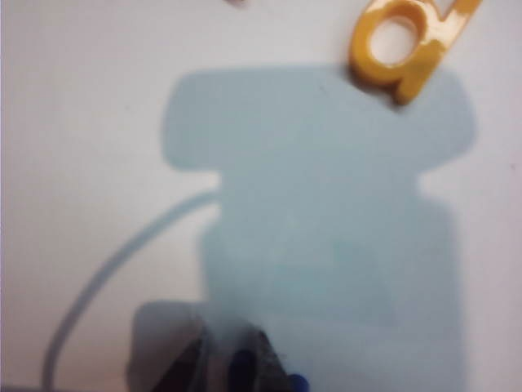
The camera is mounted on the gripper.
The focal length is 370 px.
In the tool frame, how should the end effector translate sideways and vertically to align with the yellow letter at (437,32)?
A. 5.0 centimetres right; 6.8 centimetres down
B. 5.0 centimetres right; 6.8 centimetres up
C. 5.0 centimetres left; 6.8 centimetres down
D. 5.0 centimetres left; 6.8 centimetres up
B.

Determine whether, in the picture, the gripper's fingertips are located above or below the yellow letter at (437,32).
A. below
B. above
A.

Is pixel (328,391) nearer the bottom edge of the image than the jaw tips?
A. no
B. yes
B.

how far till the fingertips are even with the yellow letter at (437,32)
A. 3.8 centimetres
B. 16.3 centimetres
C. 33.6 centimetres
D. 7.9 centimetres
A.

